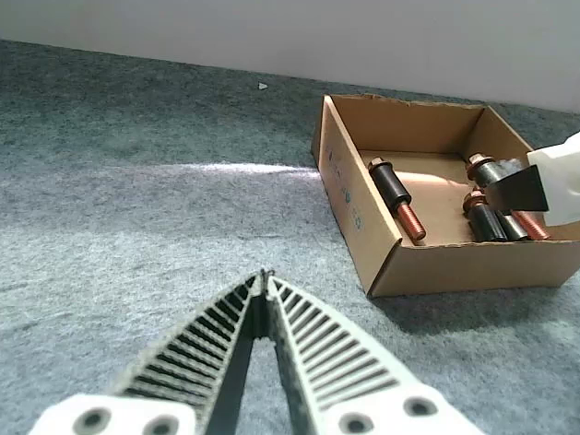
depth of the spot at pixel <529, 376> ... 23 centimetres
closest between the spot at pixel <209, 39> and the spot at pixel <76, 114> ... the spot at pixel <76, 114>
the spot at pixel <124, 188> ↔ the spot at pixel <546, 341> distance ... 28 centimetres
